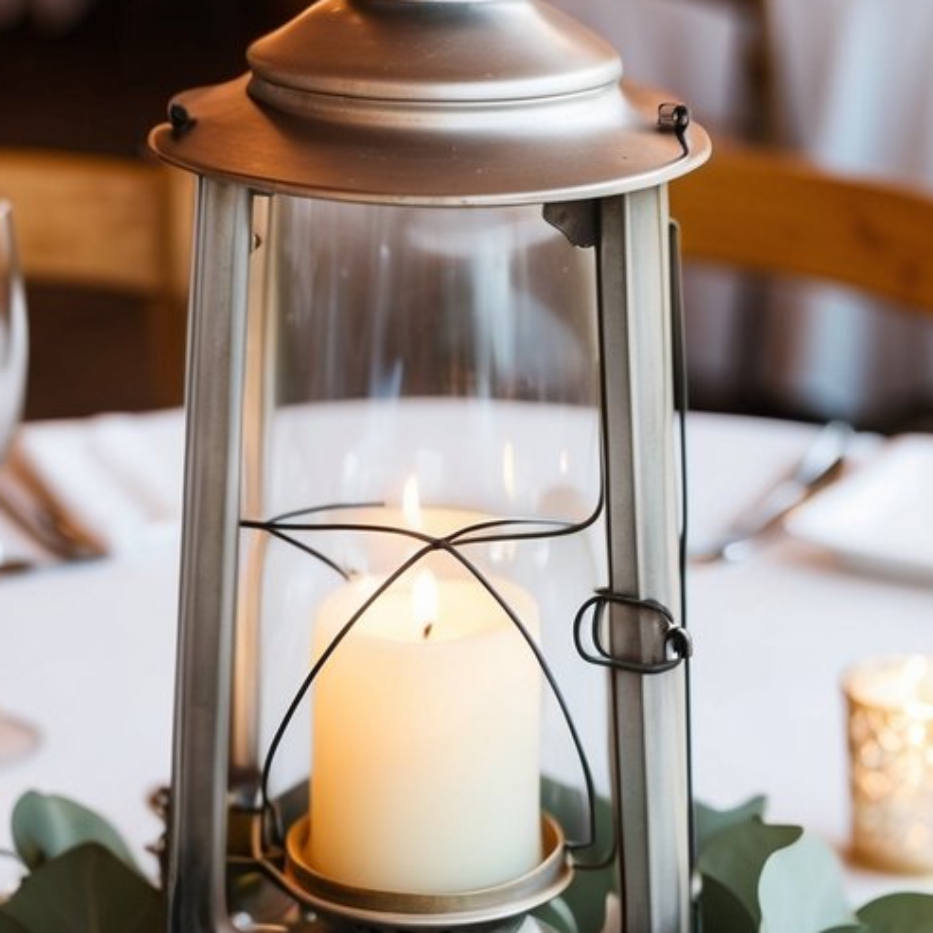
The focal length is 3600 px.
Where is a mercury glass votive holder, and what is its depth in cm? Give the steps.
Position in the image: (918, 759)
Edge pixels: (913, 873), (922, 657)
Apparent size = sqrt((922 - 913)^2 + (873 - 657)^2) = 216 px
Actual size: about 7.0 cm
Distance = focal length * actual size / apparent size = 3600 * 7.0 / 216 = 116.7 cm
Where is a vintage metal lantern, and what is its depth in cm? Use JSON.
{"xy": [428, 542], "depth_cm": 96.9}
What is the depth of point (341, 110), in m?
0.900
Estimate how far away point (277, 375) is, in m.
0.995
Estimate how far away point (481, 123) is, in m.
0.896
